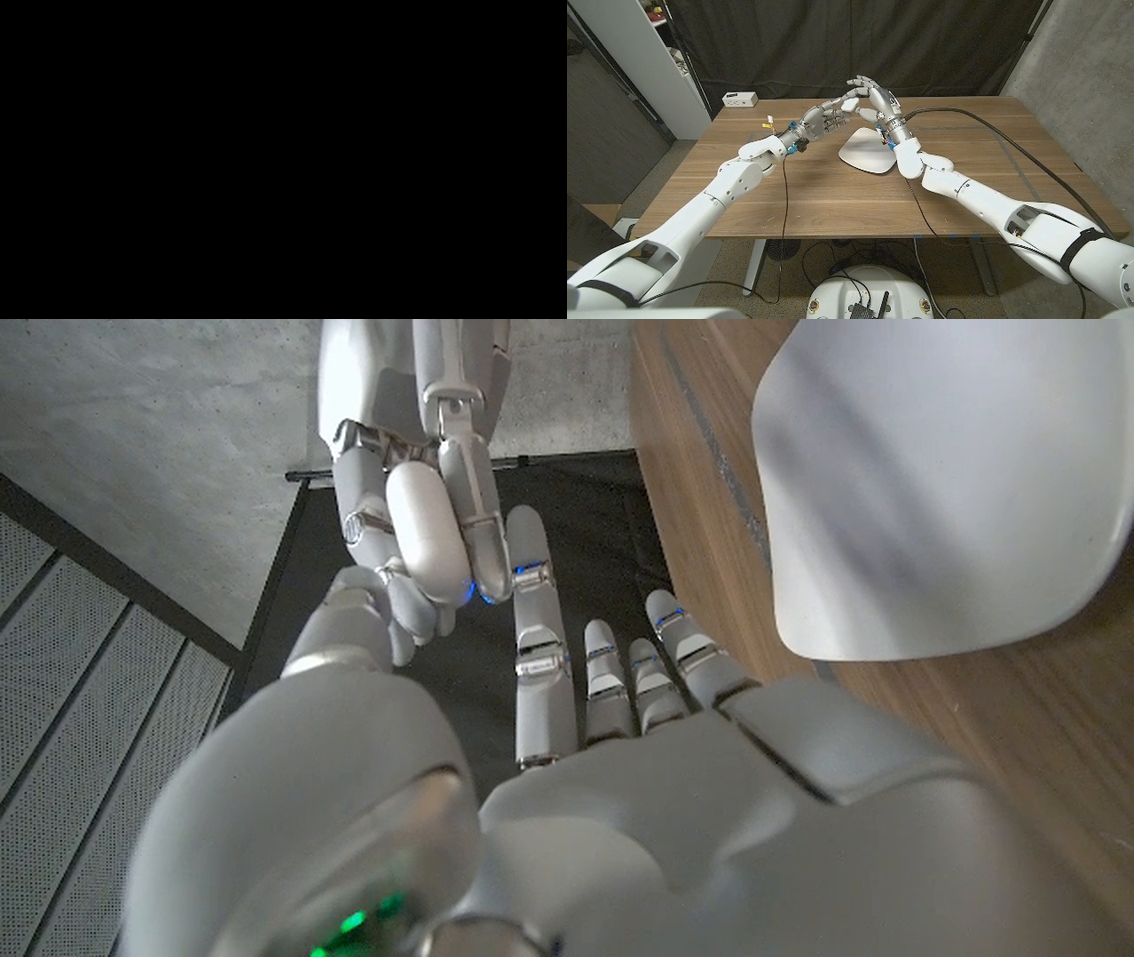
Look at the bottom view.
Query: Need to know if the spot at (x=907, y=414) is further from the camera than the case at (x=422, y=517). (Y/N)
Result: Y
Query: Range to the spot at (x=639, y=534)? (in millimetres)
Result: around 778 millimetres
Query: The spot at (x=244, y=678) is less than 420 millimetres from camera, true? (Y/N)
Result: N
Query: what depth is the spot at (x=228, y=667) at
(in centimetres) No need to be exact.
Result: around 142 centimetres
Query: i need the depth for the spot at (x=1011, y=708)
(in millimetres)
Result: around 174 millimetres
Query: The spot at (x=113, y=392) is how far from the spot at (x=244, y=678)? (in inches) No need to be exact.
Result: around 27 inches
